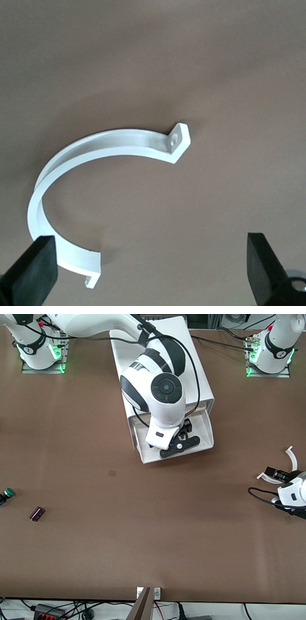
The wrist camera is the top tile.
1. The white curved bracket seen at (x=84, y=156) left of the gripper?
yes
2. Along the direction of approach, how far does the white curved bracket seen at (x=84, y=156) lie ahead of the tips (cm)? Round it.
8 centimeters
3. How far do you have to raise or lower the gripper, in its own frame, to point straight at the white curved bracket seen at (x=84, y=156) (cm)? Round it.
up by 3 centimeters
